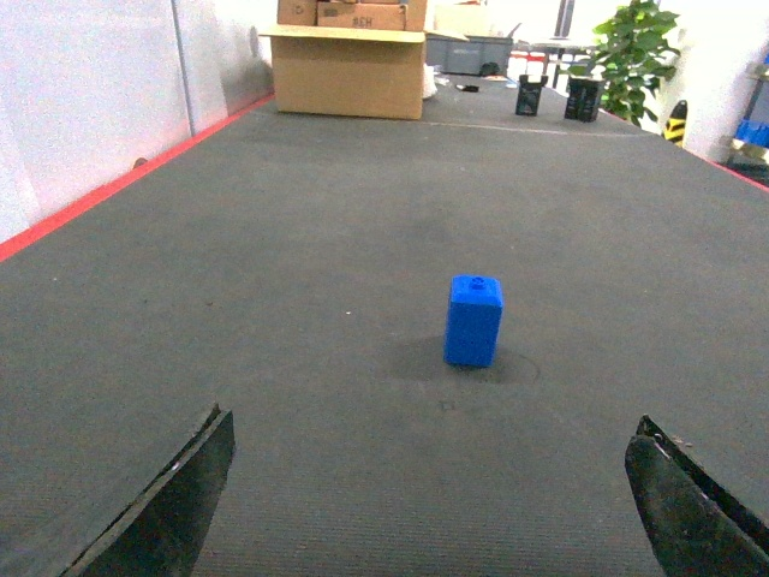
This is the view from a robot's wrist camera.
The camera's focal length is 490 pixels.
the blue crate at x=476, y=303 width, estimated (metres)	0.046
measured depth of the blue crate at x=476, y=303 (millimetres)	413
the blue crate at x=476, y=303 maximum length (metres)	0.081
